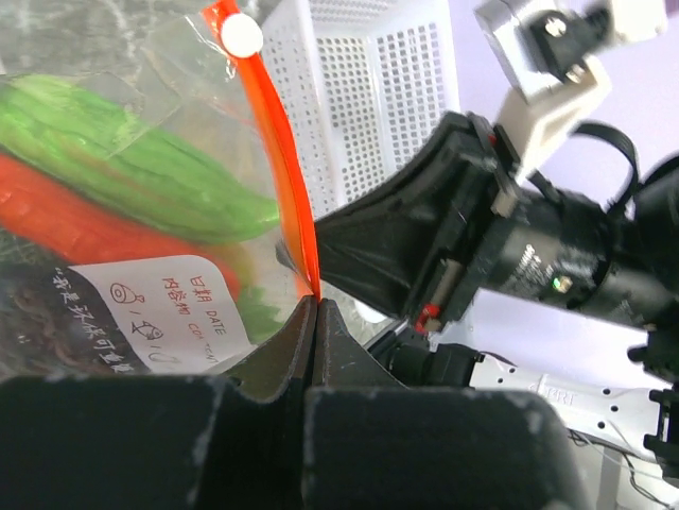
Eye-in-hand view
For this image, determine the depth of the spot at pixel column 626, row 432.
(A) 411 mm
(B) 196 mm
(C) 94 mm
A

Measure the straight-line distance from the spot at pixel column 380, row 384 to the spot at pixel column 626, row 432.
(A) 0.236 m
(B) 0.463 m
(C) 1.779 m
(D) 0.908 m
B

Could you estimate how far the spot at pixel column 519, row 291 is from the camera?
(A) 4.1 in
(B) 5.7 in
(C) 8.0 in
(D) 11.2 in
C

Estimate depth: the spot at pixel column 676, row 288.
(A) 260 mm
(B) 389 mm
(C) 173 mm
C

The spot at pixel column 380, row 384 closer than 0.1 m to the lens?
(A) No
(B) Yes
B

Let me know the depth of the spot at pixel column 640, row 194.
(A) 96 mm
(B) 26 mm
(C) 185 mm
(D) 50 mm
C

